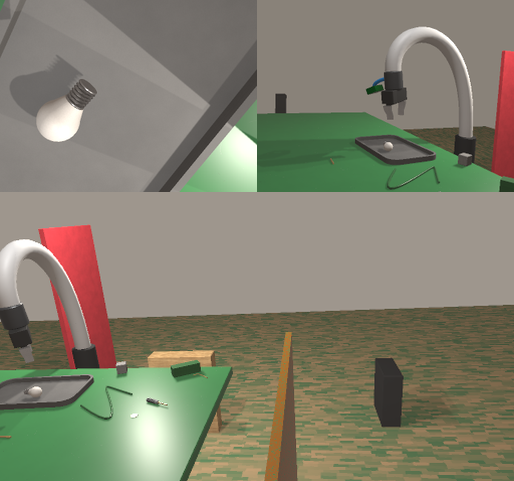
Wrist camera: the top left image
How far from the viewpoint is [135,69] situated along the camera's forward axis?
206 mm

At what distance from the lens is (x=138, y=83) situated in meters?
0.21

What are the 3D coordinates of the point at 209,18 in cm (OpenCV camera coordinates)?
(6.1, -5.8, 19.7)

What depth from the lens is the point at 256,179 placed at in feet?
0.85

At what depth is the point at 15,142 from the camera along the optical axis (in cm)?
21.9

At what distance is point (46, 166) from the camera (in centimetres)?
23.0

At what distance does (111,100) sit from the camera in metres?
0.21

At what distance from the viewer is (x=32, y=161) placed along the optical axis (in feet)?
0.74

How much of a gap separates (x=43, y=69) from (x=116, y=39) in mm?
61

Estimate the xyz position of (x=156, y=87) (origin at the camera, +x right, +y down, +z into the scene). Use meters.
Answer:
(0.023, -0.007, 0.212)

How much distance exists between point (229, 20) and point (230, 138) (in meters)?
0.11

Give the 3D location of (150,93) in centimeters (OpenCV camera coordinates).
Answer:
(1.8, -0.2, 21.4)

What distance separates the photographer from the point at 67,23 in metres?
0.19

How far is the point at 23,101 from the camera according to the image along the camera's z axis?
20.7cm
